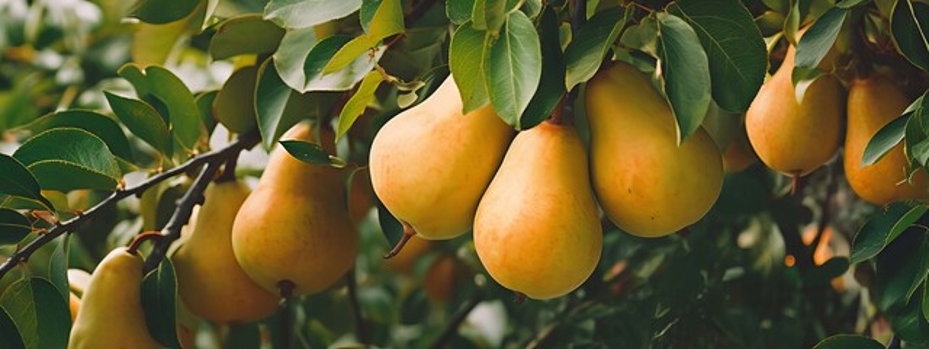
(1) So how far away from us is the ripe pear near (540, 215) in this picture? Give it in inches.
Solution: 44.6 inches
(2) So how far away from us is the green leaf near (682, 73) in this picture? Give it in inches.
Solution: 43.9 inches
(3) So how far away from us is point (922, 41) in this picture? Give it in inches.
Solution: 47.2 inches
